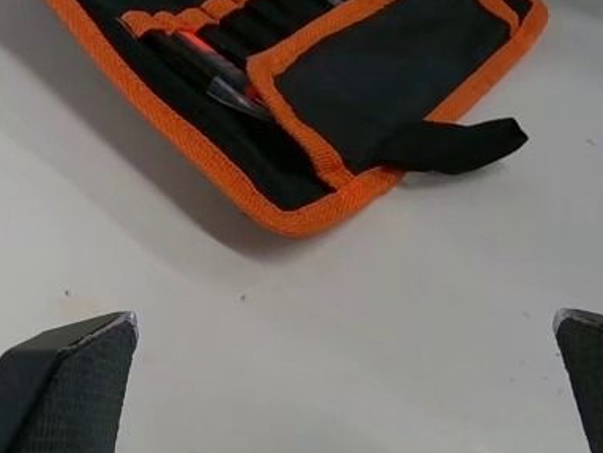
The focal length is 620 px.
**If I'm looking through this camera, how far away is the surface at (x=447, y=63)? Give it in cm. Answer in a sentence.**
From the lens, the surface at (x=447, y=63) is about 23.9 centimeters away.

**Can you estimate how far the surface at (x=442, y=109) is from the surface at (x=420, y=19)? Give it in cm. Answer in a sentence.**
The Euclidean distance from the surface at (x=420, y=19) to the surface at (x=442, y=109) measures 5.2 centimeters.

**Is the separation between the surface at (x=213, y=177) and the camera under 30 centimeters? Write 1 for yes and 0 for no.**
1

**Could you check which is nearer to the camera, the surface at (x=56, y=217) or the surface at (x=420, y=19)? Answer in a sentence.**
Of the surface at (x=56, y=217) and the surface at (x=420, y=19), nearest the camera position is the surface at (x=56, y=217).

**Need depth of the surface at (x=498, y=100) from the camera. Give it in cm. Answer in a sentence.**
The surface at (x=498, y=100) lies at roughly 24.6 centimeters from the camera.

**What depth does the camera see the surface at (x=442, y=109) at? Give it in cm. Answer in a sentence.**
In this image, the depth of the surface at (x=442, y=109) is roughly 22.0 centimeters.

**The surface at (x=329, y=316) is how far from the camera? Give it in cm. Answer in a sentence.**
Looking through the camera, the surface at (x=329, y=316) is about 15.9 centimeters away.

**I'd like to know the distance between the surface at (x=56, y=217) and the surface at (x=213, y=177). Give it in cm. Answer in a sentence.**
The surface at (x=213, y=177) lies at a distance from the surface at (x=56, y=217) of about 4.2 centimeters.

